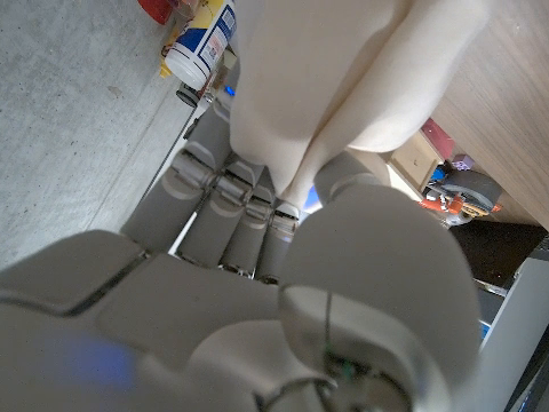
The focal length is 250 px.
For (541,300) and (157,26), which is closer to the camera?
(157,26)

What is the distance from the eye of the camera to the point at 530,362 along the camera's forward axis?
5.420ft

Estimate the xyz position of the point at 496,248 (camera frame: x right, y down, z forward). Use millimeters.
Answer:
(686, 123, 769)

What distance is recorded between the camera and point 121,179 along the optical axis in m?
1.336

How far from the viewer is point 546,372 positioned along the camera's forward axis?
156.7cm

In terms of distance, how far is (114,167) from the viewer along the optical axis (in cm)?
116.8

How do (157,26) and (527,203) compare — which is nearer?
(527,203)

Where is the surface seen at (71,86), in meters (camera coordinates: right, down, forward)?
(-0.493, -0.268, 0.629)

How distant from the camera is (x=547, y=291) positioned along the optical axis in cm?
160.8

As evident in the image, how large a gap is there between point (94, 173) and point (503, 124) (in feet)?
4.039

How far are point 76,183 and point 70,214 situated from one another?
164 millimetres

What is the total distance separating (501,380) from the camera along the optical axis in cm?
162.0

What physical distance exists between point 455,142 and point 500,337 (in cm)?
172.0

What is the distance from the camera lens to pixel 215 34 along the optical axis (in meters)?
0.657

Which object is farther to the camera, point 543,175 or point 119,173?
point 119,173

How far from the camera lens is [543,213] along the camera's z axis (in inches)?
21.23

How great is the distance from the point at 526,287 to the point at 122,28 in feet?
7.770
